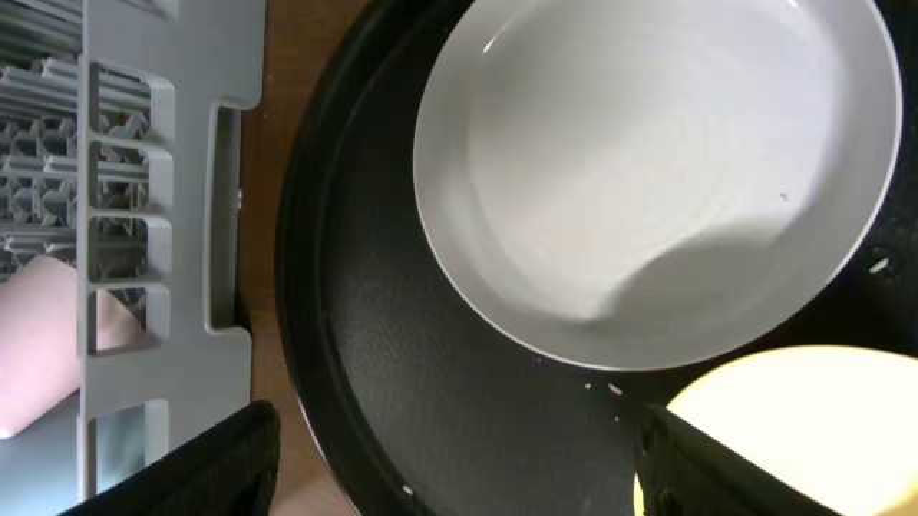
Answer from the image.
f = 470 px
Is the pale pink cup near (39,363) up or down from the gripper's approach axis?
down
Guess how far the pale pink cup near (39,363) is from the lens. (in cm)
26.5
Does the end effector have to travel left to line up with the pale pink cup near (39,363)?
Yes
